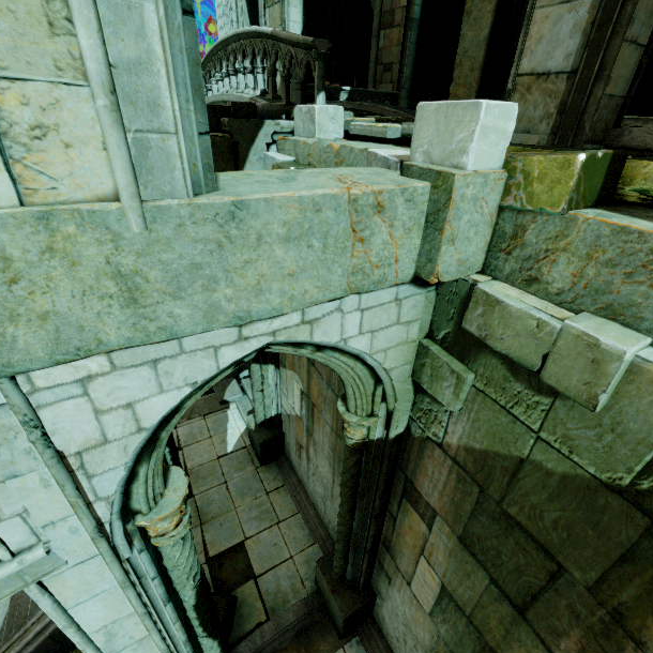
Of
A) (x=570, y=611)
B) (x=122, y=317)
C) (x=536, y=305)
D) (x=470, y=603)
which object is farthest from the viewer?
(x=470, y=603)

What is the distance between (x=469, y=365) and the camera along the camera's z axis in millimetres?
2980

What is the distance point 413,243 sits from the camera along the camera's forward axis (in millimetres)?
2569

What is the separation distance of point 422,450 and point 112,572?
9.92 feet

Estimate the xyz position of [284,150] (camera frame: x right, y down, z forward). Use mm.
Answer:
(-666, -2790, 5410)

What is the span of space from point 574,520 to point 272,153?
5.76 metres

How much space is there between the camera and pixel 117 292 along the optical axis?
172 cm

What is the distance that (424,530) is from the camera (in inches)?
166

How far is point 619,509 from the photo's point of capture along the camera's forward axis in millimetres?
2177

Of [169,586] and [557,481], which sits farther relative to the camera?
[169,586]

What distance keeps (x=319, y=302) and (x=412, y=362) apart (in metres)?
1.52

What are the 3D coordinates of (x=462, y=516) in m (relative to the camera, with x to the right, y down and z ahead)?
(1.41, 1.96, 3.53)

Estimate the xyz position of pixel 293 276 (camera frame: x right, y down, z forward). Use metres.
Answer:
(-0.21, -0.32, 2.17)

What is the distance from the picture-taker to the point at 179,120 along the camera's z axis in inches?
60.1

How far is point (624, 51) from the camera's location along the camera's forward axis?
2771mm

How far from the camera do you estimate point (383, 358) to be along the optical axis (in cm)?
313

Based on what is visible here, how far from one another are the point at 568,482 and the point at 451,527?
1737 millimetres

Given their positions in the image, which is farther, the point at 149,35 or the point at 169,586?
the point at 169,586

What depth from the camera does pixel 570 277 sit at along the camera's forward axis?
2249mm

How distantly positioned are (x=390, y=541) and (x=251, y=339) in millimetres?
4421

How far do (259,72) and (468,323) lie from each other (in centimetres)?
805

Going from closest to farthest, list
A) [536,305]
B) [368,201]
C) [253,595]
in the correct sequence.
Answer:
[368,201] → [536,305] → [253,595]

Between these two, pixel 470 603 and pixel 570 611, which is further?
pixel 470 603
